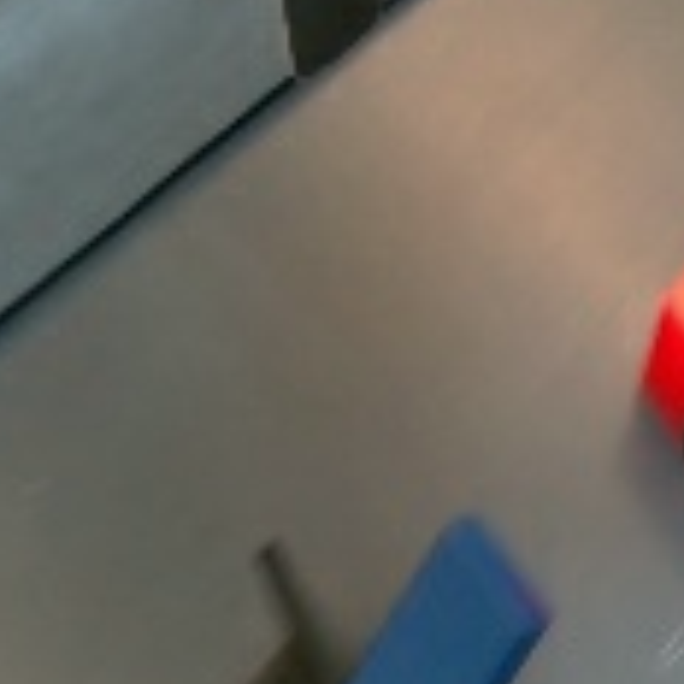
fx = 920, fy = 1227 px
The depth gap between the spot at x=521, y=645 and the farther spot at x=551, y=333 is 0.156 m.
The depth of the spot at x=598, y=409 is 0.377 m.
Judging by eye, the spot at x=344, y=480 is 0.377 m from the camera.
The distance from the camera to the spot at x=527, y=398 is 0.382 m.
The spot at x=427, y=185 sits 0.430 m from the camera.
The 3D distance between the spot at x=521, y=645 and the spot at x=551, y=333 comes to 0.174 m.
Judging by eye, the spot at x=114, y=474 is 0.388 m from the camera.
distance from the spot at x=114, y=474 to the spot at x=344, y=480 is roughly 0.094 m
